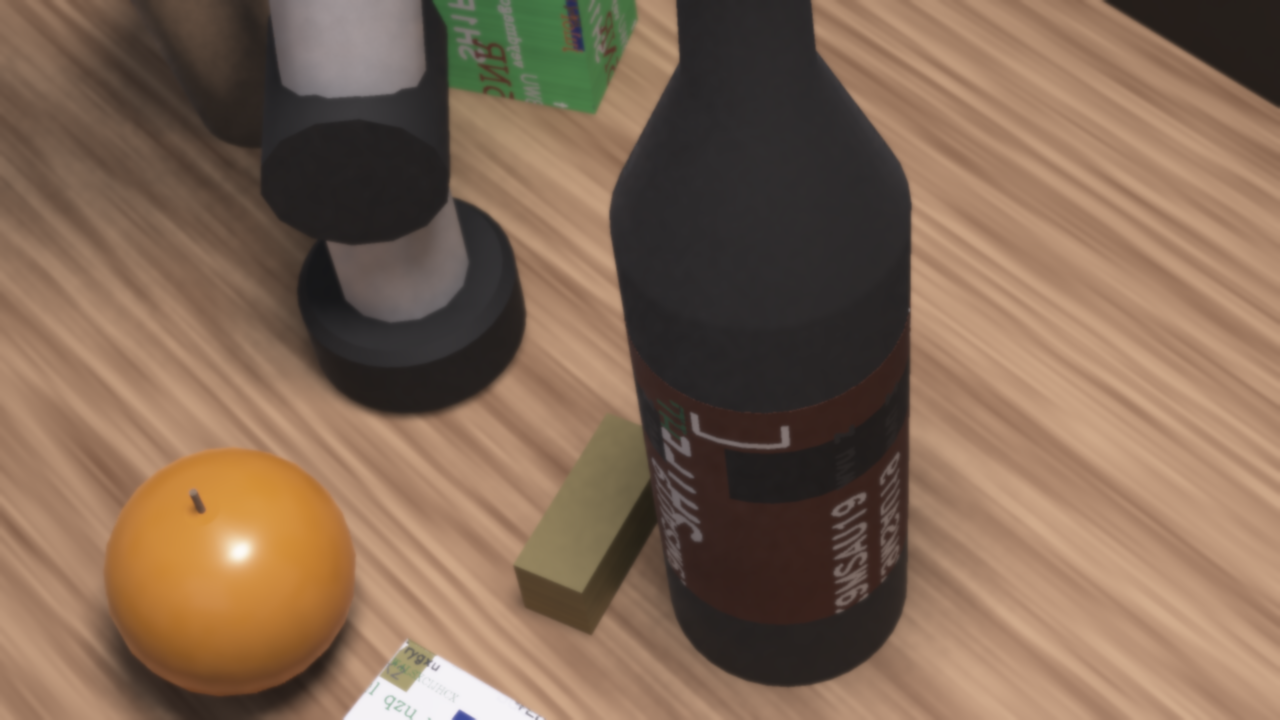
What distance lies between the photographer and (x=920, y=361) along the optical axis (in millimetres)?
738

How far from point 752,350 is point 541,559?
170 mm

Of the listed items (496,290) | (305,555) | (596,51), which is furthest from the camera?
(596,51)

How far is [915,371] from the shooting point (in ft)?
2.413

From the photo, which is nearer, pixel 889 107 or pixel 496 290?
pixel 496 290

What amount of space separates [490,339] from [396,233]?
0.070 m

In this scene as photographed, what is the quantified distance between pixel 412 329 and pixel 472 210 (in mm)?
53

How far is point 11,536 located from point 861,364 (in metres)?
0.331

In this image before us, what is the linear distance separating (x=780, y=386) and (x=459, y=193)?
11.39 inches

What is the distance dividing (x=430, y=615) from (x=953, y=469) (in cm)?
17.7

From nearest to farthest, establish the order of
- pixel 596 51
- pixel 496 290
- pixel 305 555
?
1. pixel 305 555
2. pixel 496 290
3. pixel 596 51

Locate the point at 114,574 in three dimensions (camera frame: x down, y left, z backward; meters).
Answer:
(0.064, 0.158, -0.649)

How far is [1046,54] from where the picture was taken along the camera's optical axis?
815 mm

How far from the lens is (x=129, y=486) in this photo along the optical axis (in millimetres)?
738

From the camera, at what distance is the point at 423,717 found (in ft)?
1.984

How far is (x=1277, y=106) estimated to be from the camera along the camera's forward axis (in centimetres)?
78.9

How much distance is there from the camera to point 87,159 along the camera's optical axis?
830 millimetres

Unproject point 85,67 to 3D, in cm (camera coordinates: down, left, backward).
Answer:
(-11.6, 22.0, -86.0)

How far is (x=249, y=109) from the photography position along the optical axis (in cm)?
80.3

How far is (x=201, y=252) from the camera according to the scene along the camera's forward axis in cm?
79.7

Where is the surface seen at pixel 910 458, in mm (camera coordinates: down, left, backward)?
(33, -89, -715)

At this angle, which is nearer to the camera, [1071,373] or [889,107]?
[1071,373]

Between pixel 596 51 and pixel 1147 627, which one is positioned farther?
pixel 596 51
